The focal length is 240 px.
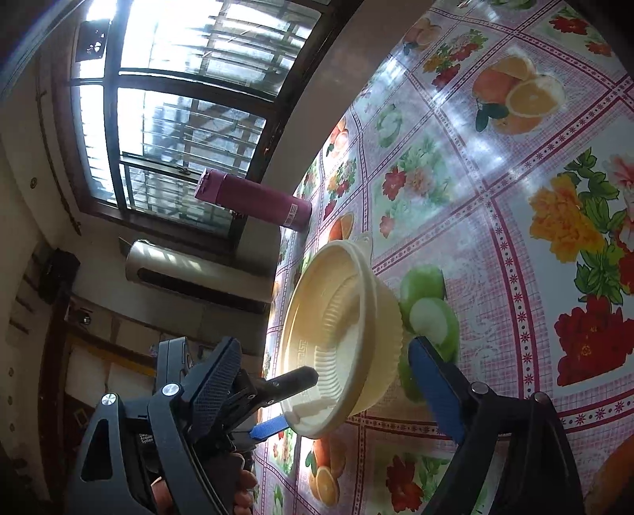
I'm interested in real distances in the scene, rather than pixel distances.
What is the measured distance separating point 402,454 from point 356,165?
1.010ft

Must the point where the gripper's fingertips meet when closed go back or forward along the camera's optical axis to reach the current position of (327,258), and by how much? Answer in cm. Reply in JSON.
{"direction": "forward", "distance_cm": 6.1}

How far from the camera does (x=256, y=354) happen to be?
2.047 meters

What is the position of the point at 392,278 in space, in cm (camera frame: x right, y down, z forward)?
(5.1, 0.5, 17.4)

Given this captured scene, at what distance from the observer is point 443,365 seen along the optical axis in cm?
8.3

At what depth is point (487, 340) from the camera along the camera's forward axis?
0.092 m

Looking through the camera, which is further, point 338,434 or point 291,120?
point 291,120

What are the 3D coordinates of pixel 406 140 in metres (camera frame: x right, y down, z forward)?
(0.080, -0.126, 0.198)

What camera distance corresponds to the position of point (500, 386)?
0.076 m

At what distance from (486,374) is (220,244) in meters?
2.203

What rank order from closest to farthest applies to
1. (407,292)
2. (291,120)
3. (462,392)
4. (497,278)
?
(462,392) < (497,278) < (407,292) < (291,120)

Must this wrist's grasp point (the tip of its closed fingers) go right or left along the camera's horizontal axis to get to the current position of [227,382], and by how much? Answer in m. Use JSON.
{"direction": "left", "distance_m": 0.041}

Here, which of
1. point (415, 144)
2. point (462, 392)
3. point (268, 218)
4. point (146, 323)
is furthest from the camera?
point (146, 323)

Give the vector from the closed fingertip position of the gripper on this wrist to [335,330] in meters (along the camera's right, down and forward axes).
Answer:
(0.010, 0.013, 0.076)

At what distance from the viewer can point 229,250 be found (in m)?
2.049

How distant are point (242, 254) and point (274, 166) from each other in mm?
925

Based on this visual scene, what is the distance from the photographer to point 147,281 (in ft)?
5.297

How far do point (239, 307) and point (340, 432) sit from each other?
189.3cm

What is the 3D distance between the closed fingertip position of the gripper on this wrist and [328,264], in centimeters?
7.8

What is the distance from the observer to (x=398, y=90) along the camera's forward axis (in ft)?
0.748

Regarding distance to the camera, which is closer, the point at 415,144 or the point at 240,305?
the point at 415,144

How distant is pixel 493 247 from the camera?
0.101m

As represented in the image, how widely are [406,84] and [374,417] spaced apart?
339 millimetres

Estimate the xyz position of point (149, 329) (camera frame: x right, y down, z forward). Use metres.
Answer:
(-1.491, 0.492, 1.673)

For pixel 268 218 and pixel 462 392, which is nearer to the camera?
pixel 462 392

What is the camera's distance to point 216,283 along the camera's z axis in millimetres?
1799

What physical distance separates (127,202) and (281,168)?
1.559 m
